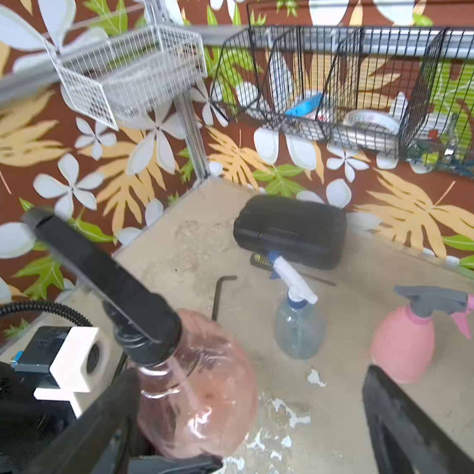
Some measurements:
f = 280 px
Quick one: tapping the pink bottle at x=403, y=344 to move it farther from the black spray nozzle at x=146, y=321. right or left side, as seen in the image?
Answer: left
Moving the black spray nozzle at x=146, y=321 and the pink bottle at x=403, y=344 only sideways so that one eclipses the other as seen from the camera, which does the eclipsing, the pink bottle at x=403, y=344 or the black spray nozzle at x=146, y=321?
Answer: the black spray nozzle
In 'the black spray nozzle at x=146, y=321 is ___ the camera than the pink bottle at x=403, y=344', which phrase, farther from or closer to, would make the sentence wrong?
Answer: farther from
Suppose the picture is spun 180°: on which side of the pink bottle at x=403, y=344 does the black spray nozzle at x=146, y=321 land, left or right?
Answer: right
